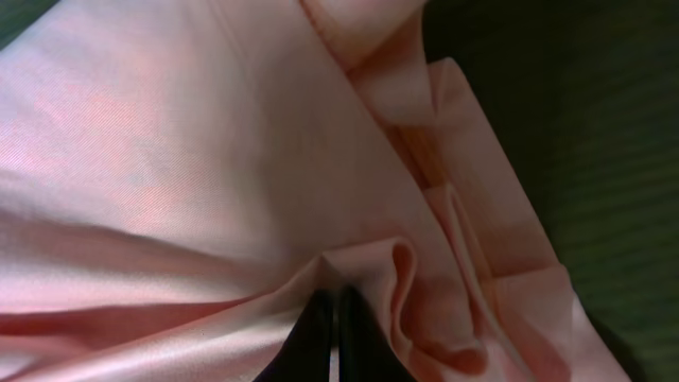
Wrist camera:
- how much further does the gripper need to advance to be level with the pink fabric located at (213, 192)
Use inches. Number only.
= 0.6
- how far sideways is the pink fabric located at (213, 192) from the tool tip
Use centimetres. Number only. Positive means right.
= -3.4
